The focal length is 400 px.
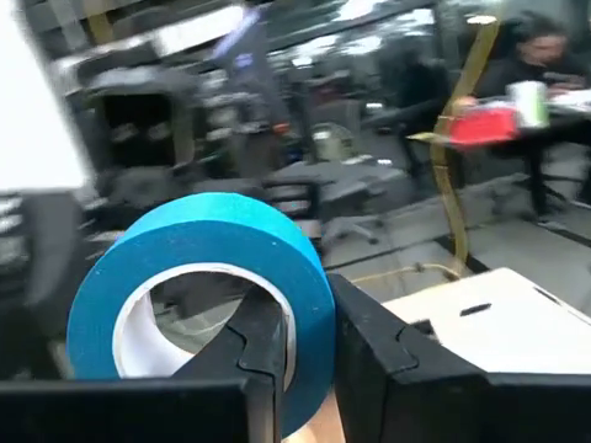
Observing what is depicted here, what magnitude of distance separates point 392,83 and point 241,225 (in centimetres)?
372.5

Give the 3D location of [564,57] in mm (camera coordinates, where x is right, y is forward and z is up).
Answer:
(1624, 2499, 996)

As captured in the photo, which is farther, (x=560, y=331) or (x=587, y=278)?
(x=587, y=278)

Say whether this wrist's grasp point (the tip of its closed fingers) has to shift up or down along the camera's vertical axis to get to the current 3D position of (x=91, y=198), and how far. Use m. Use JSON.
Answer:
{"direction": "up", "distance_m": 0.030}

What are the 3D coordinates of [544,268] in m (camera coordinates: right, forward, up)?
(1.327, 2.204, -0.254)

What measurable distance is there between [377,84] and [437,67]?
1.678 feet

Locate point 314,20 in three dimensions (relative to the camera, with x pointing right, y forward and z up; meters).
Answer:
(0.156, 3.362, 1.698)

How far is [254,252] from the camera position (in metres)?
0.08

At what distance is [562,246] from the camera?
236.9 centimetres

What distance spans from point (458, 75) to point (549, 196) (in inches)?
50.50

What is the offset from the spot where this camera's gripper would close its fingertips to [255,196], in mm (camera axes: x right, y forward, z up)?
(-26, 114, 32)

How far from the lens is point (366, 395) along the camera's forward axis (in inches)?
2.81

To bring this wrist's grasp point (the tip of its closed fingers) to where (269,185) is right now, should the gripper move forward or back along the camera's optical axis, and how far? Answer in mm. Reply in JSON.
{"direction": "forward", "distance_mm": 118}

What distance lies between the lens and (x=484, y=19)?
129.35 inches

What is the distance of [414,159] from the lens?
3601mm

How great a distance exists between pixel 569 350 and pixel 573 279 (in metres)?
1.93

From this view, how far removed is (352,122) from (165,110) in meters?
3.12

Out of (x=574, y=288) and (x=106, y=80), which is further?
(x=574, y=288)

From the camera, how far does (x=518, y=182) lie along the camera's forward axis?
10.815 feet

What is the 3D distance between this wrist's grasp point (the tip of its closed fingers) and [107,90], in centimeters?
15.4

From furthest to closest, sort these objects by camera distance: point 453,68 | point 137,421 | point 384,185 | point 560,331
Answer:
point 453,68 → point 384,185 → point 560,331 → point 137,421

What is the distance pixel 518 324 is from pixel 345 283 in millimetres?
518

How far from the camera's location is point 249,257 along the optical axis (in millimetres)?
84

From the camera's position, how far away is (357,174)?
3.914 feet

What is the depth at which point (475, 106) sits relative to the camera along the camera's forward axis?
2.10 meters

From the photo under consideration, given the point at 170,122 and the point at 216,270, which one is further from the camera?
the point at 170,122

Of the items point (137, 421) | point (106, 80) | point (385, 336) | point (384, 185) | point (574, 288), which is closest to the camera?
point (137, 421)
